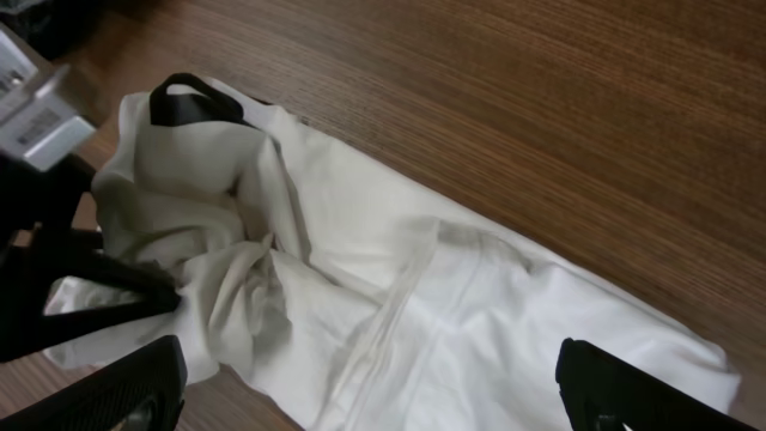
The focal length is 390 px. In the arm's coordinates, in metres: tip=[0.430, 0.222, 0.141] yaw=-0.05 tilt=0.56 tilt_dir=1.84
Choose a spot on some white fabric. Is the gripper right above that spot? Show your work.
White fabric: pixel (395, 322)
Where the gripper would land: (425, 295)
Error right in the picture ≈ -0.018 m
Error up in the picture ≈ -0.017 m
Picture right, in the arm's axes = (cos(yaw), sin(yaw)) = (cos(-0.05), sin(-0.05)) = (0.999, -0.050)
Picture up, in the arm's axes = (-sin(yaw), cos(yaw)) = (0.050, 0.999)
Move = error right * picture right + error up * picture up = -0.018 * (0.999, -0.050) + (-0.017) * (0.050, 0.999) = (-0.019, -0.016) m
Target = tip + move = (0.430, 0.222) + (-0.019, -0.016) = (0.411, 0.206) m
Distance to move = sqrt((-0.019)^2 + (-0.016)^2) = 0.025 m
Lined up (within 0.02 m)? 0.025 >= 0.02, so no
